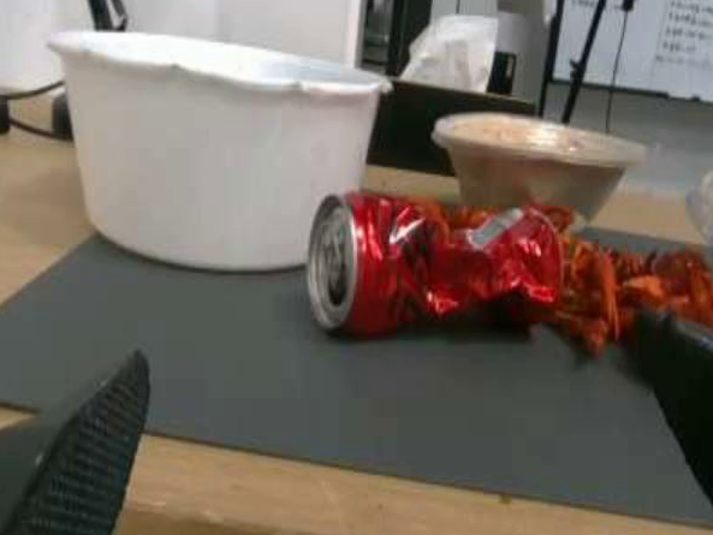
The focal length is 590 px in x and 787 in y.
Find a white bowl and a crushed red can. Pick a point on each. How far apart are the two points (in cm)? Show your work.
White bowl: pixel (213, 146), depth: about 31.2 cm
Crushed red can: pixel (393, 263), depth: about 28.3 cm
Offset across the image: about 10.5 cm
Depth offset = 31.2 - 28.3 = 2.9 cm
Distance = sqrt(offset across the image^2 + depth offset^2) = sqrt(10.5^2 + 2.9^2) = 10.9 cm
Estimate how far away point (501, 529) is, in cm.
19.2
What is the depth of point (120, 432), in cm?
10.4
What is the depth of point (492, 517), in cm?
19.6
